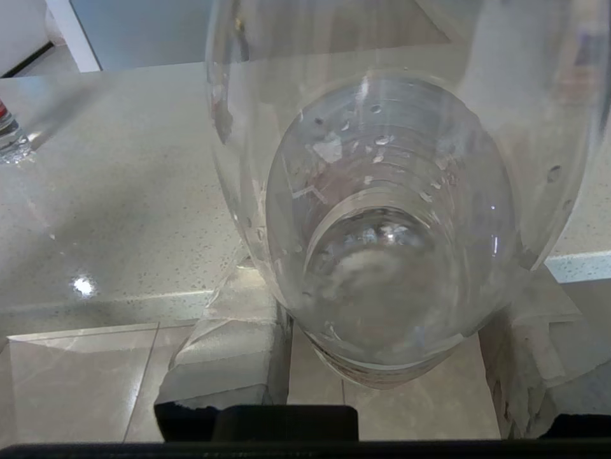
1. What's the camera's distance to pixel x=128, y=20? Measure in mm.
1761
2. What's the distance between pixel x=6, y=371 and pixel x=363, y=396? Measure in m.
1.027
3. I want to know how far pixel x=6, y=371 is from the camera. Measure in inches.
49.3
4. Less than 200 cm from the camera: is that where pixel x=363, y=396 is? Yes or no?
yes
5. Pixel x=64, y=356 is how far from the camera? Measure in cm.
127.1
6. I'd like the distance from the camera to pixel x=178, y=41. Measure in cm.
182.0
